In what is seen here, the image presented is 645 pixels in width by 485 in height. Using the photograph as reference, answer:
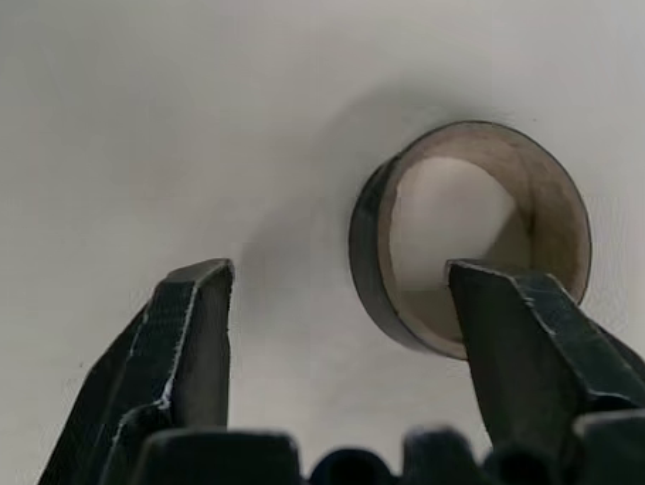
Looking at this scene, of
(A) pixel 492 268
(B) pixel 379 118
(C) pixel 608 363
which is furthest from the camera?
(B) pixel 379 118

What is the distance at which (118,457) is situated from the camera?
59mm

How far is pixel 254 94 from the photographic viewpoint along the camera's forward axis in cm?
11.6

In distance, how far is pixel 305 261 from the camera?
0.374 ft

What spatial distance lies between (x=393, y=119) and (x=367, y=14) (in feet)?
0.08

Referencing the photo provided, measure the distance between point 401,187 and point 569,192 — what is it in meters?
0.04

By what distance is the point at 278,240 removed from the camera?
0.11m

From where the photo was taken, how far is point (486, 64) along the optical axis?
5.08 inches

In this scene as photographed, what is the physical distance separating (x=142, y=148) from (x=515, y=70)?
0.09m

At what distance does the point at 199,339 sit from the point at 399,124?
0.07m

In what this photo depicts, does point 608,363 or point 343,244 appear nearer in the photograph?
point 608,363

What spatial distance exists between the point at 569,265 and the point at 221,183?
78 mm

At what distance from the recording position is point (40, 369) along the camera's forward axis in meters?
0.10

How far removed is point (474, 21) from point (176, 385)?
0.347ft

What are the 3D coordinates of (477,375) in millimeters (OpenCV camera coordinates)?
(28, 24, 103)

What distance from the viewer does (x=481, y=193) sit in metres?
0.13

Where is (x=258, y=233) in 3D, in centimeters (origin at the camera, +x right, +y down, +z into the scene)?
(-1.3, -0.2, 11.2)

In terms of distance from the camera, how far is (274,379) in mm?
107

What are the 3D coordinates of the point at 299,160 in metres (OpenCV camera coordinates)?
(-0.005, -0.017, 0.117)

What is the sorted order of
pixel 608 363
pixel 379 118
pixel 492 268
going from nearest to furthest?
pixel 608 363 → pixel 492 268 → pixel 379 118

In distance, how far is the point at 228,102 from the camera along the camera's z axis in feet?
0.37

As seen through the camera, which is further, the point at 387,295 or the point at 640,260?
the point at 640,260
